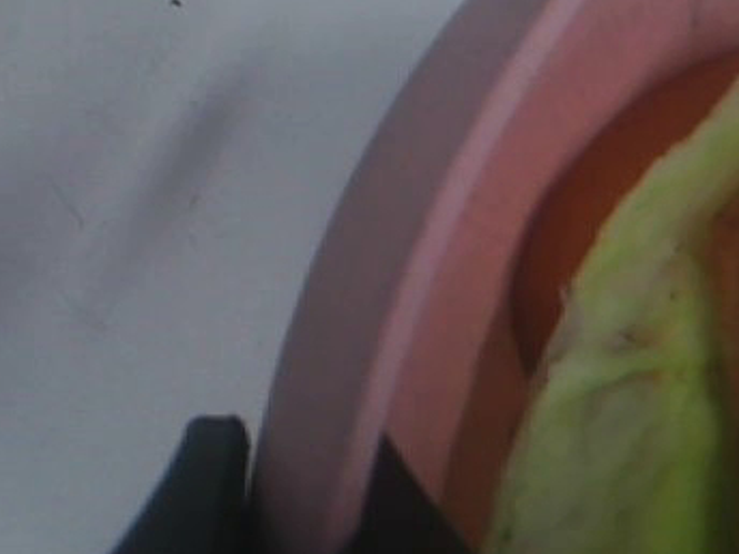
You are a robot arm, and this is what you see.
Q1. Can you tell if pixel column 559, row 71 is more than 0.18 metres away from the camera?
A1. No

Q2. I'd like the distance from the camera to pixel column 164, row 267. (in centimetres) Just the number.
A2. 26.4

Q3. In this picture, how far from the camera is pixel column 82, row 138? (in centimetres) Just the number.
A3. 24.6

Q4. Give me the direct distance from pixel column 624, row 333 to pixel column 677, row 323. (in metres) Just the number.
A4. 0.007

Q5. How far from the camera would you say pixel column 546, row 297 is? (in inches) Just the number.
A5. 5.2

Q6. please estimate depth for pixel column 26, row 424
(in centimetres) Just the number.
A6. 24.4

